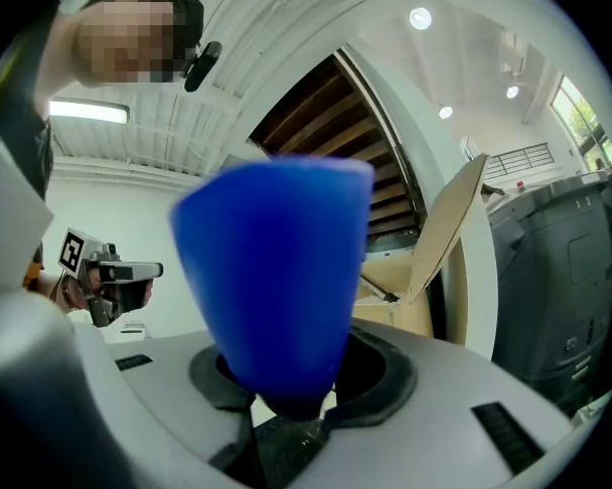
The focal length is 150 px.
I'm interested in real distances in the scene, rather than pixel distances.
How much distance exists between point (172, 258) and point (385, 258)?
2.665 metres

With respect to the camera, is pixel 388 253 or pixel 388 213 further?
pixel 388 213

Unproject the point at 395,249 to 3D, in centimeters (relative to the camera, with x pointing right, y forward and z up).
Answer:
(71.5, 111.9, -3.9)

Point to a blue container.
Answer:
(271,277)

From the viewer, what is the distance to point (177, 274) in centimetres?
186.9

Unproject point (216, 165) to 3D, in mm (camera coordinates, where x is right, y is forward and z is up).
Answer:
(-1213, 1750, 1071)

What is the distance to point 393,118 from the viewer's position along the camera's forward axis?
1.183 meters

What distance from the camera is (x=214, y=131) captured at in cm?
141.0

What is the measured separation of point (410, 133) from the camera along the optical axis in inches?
24.71

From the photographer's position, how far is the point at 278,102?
3.973 feet

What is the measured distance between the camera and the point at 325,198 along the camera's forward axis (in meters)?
0.048

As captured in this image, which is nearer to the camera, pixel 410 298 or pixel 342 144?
pixel 410 298

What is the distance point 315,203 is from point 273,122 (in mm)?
1949

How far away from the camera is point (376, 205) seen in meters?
1.963

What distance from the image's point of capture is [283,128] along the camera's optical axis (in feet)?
4.576

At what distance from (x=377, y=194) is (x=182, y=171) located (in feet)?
9.785

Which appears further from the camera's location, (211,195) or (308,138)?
(308,138)

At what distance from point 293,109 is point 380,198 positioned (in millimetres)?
1424
